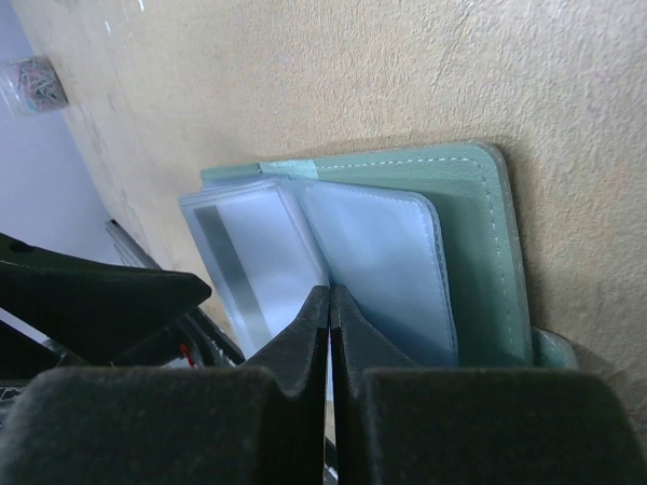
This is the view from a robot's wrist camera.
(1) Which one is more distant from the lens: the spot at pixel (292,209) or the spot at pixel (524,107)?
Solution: the spot at pixel (292,209)
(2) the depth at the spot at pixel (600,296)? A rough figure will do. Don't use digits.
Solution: seven centimetres
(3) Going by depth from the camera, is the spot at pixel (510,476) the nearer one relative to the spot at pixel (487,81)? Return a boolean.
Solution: true
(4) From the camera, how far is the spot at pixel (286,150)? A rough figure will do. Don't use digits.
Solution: fourteen centimetres
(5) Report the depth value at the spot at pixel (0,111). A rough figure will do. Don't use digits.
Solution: fifty-seven centimetres
